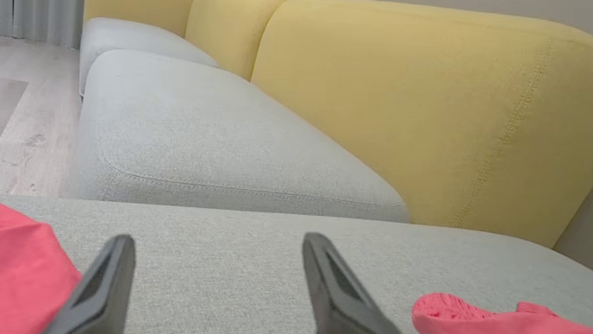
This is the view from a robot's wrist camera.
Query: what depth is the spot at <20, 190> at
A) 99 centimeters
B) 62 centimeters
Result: A) 99 centimeters
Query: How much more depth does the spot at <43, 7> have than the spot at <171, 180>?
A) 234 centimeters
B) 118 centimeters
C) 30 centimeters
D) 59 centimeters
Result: A) 234 centimeters
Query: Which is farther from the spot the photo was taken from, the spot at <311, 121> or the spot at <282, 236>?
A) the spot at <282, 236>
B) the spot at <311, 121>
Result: B) the spot at <311, 121>
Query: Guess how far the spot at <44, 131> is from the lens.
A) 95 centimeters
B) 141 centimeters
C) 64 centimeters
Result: B) 141 centimeters
